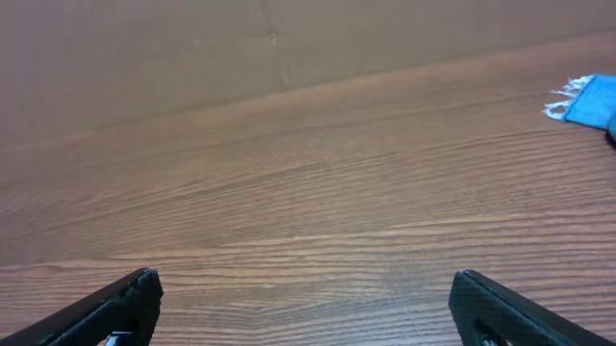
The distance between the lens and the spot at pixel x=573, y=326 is 0.060 meters.
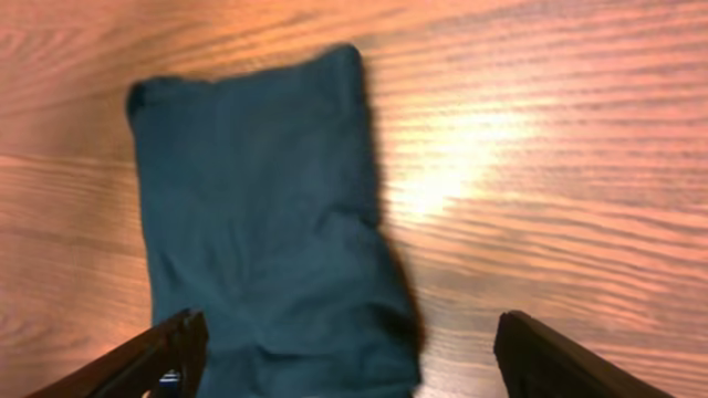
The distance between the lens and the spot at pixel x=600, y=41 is 0.208 meters.
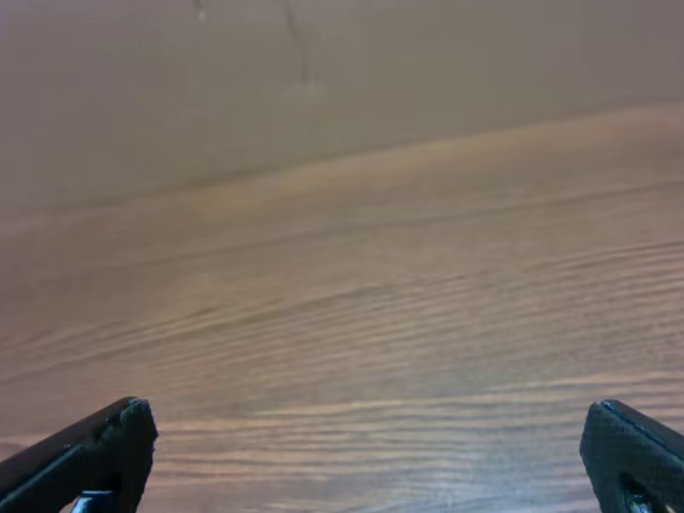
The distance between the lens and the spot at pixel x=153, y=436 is 0.100 meters.
